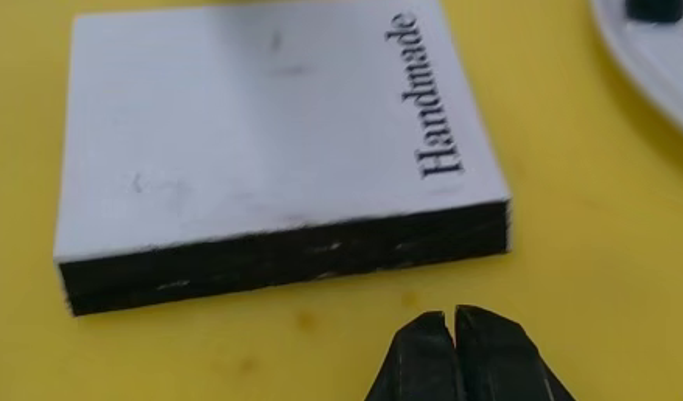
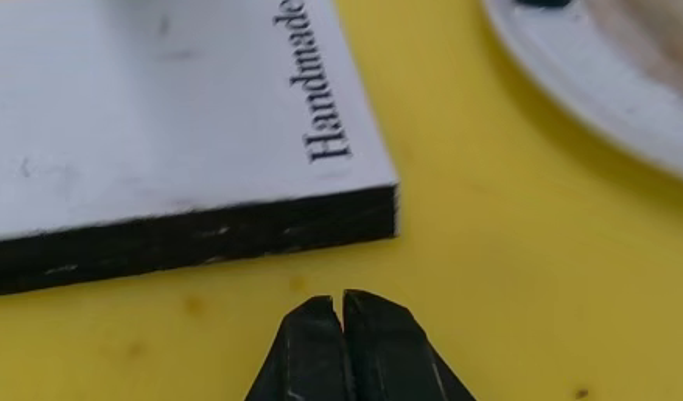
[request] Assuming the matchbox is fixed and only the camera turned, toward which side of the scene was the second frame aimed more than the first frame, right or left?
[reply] right
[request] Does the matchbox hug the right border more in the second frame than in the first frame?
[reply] no
